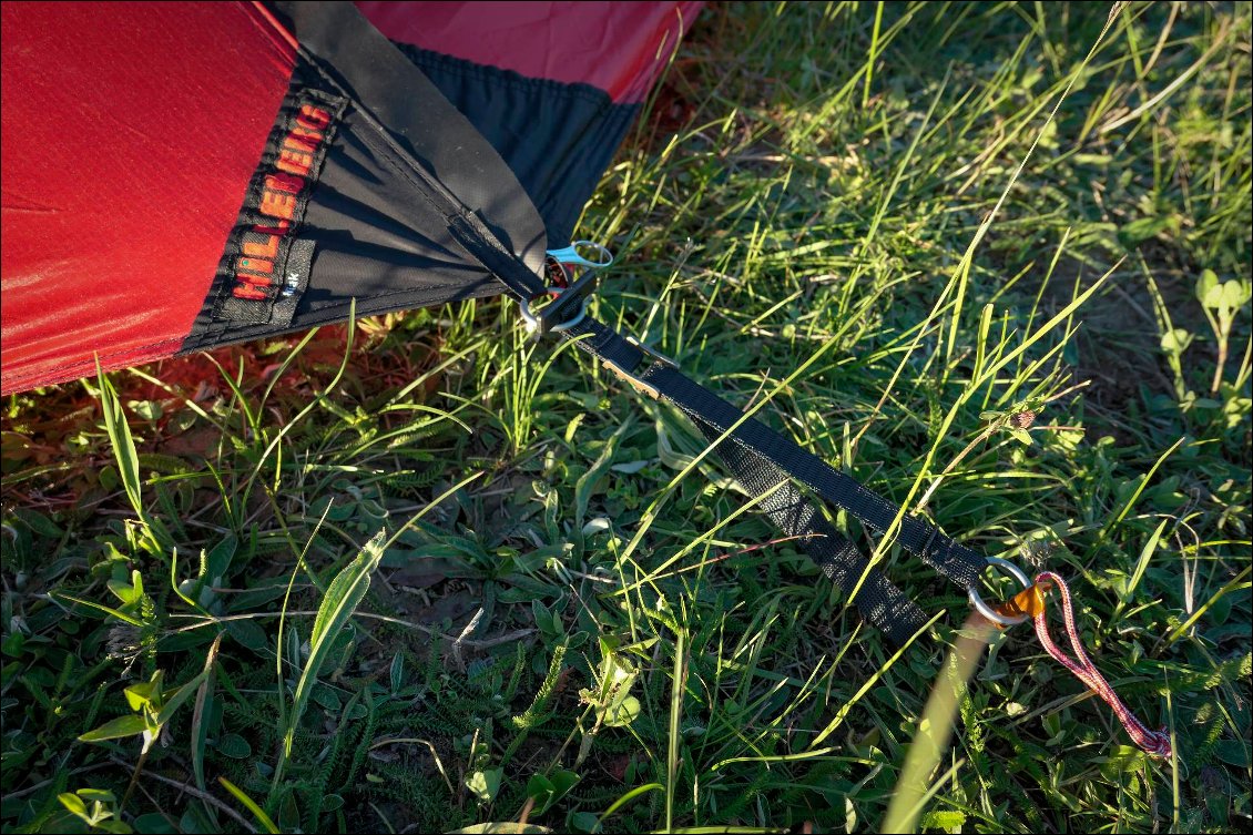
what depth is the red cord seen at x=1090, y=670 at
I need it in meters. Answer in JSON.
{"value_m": 0.547}
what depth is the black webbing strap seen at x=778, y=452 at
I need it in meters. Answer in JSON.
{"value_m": 0.597}
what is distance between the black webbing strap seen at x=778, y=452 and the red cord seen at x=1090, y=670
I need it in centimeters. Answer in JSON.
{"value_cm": 18.6}
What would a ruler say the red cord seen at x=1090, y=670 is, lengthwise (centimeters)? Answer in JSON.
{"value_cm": 10.4}
